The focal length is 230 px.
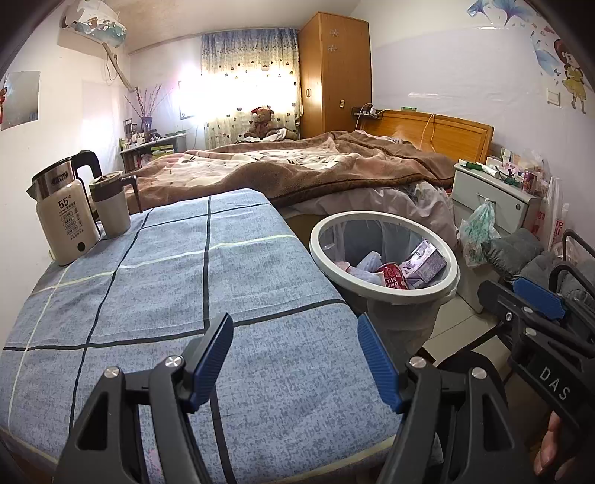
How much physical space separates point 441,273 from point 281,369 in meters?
0.286

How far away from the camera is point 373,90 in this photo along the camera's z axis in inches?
69.59

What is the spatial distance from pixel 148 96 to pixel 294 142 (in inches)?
78.80

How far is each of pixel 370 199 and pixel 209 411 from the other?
77.2cm

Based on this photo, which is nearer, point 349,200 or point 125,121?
point 349,200

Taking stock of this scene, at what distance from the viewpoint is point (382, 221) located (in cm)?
42.7

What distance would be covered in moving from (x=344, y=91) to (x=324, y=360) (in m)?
2.372

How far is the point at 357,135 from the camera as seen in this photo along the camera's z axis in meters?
1.678

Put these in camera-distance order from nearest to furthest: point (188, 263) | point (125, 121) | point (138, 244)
point (188, 263), point (138, 244), point (125, 121)

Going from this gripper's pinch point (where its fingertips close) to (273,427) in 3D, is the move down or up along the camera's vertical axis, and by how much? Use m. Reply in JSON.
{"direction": "down", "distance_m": 0.086}

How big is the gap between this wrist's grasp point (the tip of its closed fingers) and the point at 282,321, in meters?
0.093

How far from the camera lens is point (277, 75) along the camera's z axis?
211.6 cm

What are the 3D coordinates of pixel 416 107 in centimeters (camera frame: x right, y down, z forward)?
(96.7, -117.8, 133.3)

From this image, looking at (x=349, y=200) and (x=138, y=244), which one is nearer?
(x=138, y=244)

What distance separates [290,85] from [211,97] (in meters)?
0.961

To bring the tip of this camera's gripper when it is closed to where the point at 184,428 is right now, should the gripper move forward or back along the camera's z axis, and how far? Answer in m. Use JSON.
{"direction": "back", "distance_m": 0.086}

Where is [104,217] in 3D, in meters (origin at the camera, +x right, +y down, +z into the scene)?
(-0.411, -0.084, 0.365)

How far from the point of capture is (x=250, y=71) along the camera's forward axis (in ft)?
6.710

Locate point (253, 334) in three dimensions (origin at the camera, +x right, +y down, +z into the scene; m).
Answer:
(-0.038, 0.074, 0.203)

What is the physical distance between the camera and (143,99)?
5.982 feet

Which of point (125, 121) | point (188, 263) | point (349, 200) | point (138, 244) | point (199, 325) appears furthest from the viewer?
point (125, 121)

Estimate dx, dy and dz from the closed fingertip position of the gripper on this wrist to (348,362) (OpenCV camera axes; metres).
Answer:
(0.046, 0.056, 0.045)

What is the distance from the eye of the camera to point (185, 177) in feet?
3.242

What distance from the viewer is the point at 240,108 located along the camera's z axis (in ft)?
7.522

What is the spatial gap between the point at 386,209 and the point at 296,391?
75.4 cm

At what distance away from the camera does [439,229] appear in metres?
0.802

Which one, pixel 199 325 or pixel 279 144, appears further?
pixel 279 144
